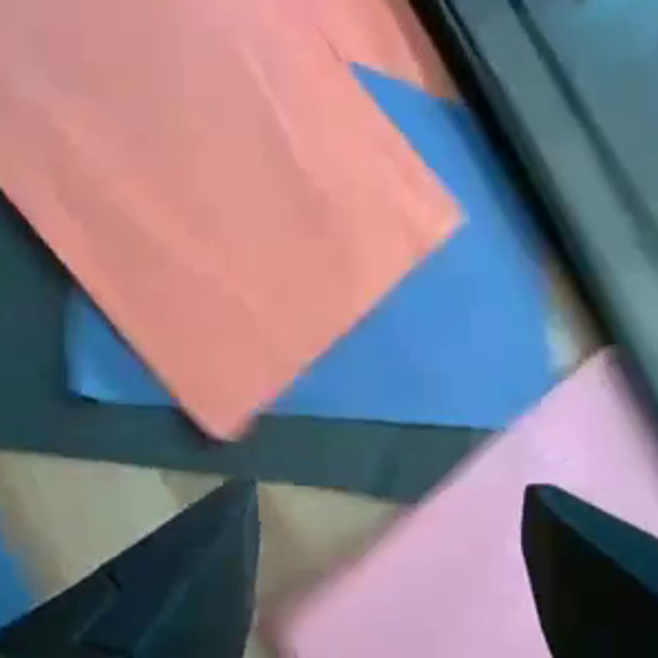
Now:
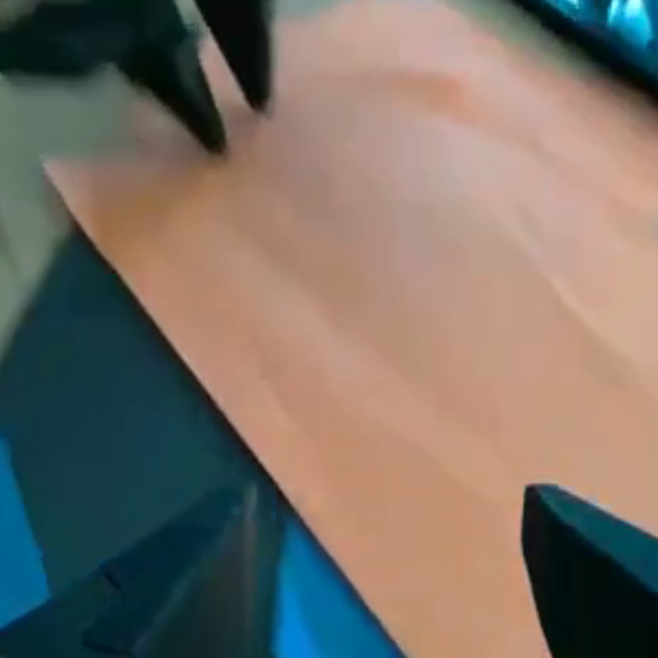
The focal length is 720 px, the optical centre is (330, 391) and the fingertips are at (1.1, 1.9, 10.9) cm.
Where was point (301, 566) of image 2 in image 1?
[89, 328]
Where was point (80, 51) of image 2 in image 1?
out of view
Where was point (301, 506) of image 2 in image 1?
[86, 284]
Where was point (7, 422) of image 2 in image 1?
out of view
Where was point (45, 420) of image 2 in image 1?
out of view
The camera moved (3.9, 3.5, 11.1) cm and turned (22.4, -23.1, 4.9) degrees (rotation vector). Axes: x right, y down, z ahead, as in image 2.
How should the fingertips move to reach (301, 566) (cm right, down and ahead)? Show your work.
Same point in image 1: (89, 328)
Lens distortion: small
With the camera's turn undone = (89, 328) rotated by (-22.4, 23.1, -4.9) degrees = (395, 625)
Shift in x = 395 - 301 = 94 px
Pixels from centre = 395 - 330 = 65 px
Depth = (focal length * move right - pixels from centre * move ahead) / shift = (720 * 3.9 - 65 * 11.1) / 94 = (2808 - 721.5) / 94 = 2086.5 / 94 = 22.2 cm
Right of the camera = (x - centre x) * depth / focal length = (301 - 330) * 22.2 / 720 = -0.9 cm
Down from the camera = (y - centre y) * depth / focal length = (566 - 391) * 22.2 / 720 = 5.4 cm
From the fingertips = (right, down, depth) - fingertips = (-0.9, 5.4, 22.2) - (1.1, 1.9, 10.9) = (-2.0, 3.5, 11.3) cm
Would the fingertips close on that exact spot? no
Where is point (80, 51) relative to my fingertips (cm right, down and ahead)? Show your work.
Same point in image 1: out of view, so can't triangulate
Depth by eye: about 26.8 cm
Right of the camera: about -9.4 cm
Down from the camera: about -12.8 cm
From the fingertips = (right, down, depth) - fingertips = (-9.4, -12.8, 26.8) - (1.1, 1.9, 10.9) = (-10.5, -14.7, 15.9) cm
Would the fingertips close on that exact spot? no
